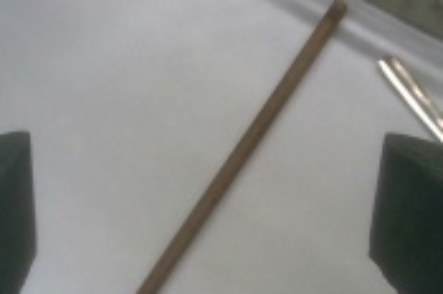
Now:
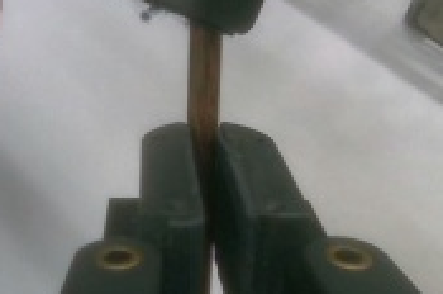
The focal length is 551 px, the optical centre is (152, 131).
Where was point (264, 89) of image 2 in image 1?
[130, 8]
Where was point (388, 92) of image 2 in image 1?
[239, 4]
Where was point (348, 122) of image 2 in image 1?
[201, 30]
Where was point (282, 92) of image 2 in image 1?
[146, 9]
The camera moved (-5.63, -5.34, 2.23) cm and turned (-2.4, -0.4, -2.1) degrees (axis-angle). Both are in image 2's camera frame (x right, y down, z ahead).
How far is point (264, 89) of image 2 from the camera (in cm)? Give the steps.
Same point in image 1: (130, 8)
Lens distortion: small
Corrected for the turn = (130, 8) rotated by (2.4, 0.4, 2.1) degrees = (139, -17)
Disparity in x = 139 - 264 = -125 px
Pixels from centre = 139 - 152 = -13 px
Depth = (focal length * move right - pixels from centre * move ahead) / disparity = (551 * (-5.63) - (-13) * 2.23) / (-125) = (-3102.13 - (-28.99)) / (-125) = -3073.14 / (-125) = 24.6 cm
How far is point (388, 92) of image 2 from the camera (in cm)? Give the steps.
Same point in image 1: (239, 4)
Lens distortion: small
Corrected for the turn = (239, 4) rotated by (2.4, 0.4, 2.1) degrees = (249, -17)
Disparity in x = 249 - 388 = -139 px
Pixels from centre = 249 - 152 = 97 px
Depth = (focal length * move right - pixels from centre * move ahead) / disparity = (551 * (-5.63) - 97 * 2.23) / (-139) = (-3102.13 - 216.31) / (-139) = -3318.44 / (-139) = 23.9 cm
